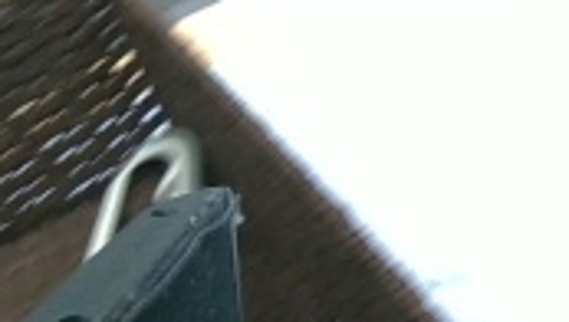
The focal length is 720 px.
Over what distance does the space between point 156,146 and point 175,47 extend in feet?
0.389

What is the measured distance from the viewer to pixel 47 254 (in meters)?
0.384

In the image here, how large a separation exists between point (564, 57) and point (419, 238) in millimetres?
159

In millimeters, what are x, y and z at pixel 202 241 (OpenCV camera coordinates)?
(-10, 10, 92)

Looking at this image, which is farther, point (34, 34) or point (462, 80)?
point (462, 80)

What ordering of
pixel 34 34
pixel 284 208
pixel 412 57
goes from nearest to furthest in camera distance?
1. pixel 284 208
2. pixel 34 34
3. pixel 412 57

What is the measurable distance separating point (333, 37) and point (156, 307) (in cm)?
41.0

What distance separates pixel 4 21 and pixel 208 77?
0.428 feet

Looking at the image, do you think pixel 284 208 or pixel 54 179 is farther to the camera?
pixel 54 179

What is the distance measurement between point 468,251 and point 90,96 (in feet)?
0.661

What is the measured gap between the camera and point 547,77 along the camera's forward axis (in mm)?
401

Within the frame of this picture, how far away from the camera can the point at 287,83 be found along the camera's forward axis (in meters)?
0.449

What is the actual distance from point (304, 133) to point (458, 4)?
14.9 cm

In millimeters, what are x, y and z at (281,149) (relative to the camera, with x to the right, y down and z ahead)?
(0, -3, 221)

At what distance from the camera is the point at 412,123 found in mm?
398

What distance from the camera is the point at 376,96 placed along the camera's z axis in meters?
0.422

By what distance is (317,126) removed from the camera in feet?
1.363

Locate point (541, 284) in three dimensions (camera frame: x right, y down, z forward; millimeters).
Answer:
(114, 55, 304)

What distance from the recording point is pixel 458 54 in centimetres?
43.4

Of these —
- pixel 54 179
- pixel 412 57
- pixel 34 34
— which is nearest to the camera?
pixel 34 34

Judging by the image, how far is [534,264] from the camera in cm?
31.2

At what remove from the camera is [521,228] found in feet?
1.080
